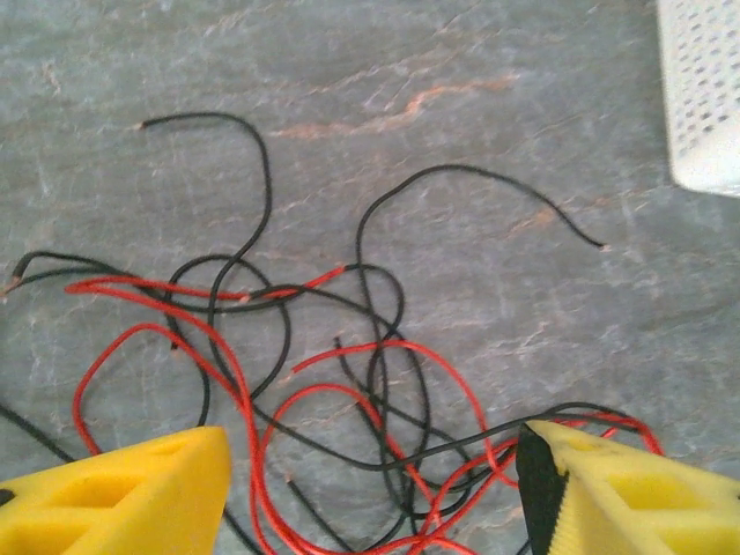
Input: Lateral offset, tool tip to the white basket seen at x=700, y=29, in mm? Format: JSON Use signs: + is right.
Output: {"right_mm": 205}
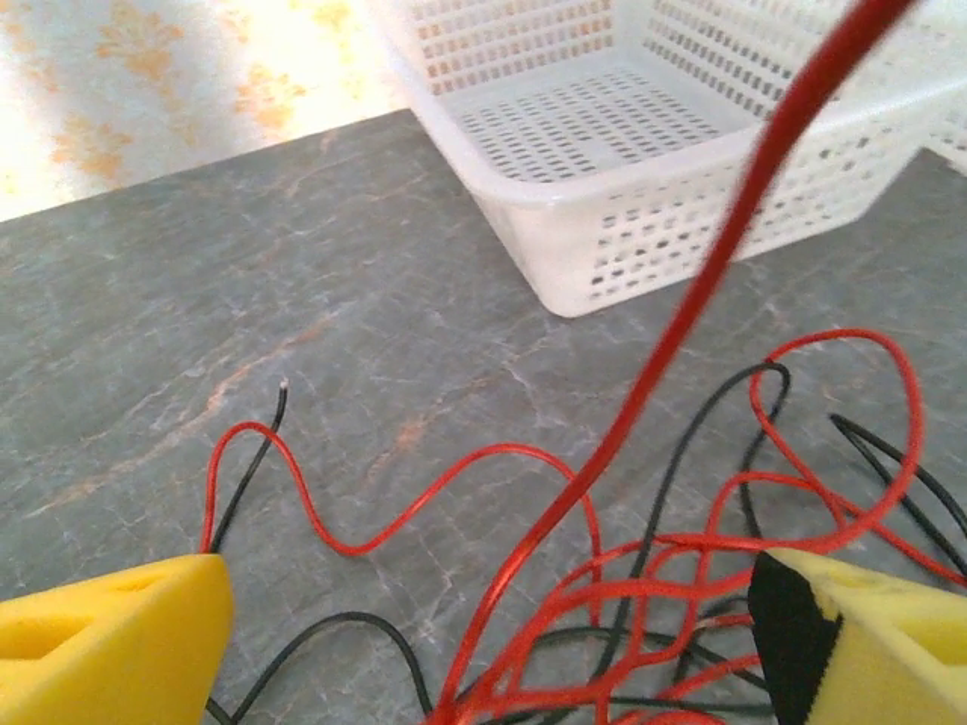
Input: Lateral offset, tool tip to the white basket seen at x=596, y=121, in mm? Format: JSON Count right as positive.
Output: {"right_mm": 82}
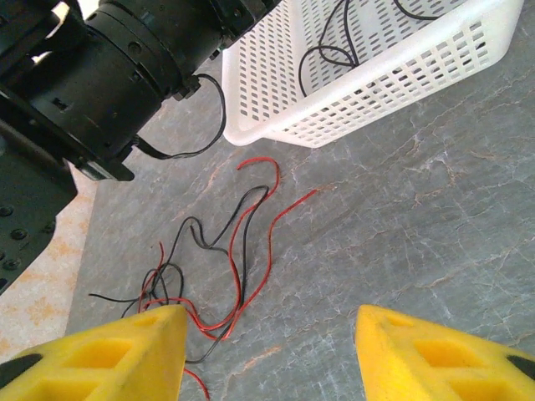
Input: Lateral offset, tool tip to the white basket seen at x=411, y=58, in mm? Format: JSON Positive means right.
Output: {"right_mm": 88}
